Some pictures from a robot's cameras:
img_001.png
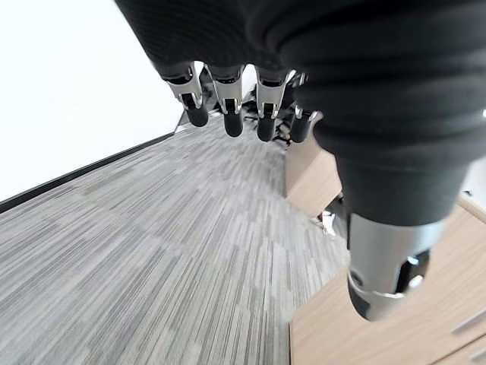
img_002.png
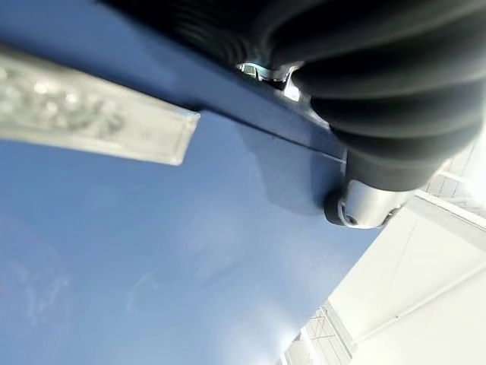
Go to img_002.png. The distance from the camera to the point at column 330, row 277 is 16.0 cm.
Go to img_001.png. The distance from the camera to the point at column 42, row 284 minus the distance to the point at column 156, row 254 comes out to -29.4 cm.
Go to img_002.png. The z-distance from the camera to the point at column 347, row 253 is 15.3 cm.
